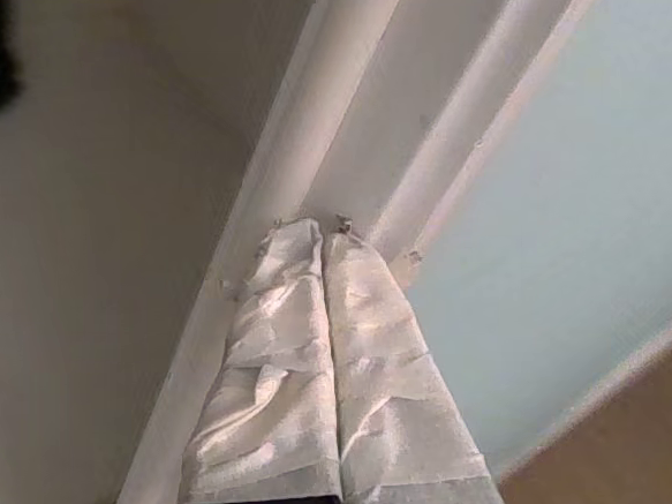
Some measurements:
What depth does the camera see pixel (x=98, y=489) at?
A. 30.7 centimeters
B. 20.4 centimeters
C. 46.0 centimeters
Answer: C
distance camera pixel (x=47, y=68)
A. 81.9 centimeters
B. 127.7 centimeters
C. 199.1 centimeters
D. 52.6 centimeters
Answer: A
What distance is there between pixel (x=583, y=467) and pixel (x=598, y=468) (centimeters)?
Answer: 3.4 centimeters
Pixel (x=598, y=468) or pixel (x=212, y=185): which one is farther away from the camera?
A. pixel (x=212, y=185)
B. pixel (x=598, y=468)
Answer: B
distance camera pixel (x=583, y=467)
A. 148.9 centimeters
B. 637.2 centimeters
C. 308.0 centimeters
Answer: A
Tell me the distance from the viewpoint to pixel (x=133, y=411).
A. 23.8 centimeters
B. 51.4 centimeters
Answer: B
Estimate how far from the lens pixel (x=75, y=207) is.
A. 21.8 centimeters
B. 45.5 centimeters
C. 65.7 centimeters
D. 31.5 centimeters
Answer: C
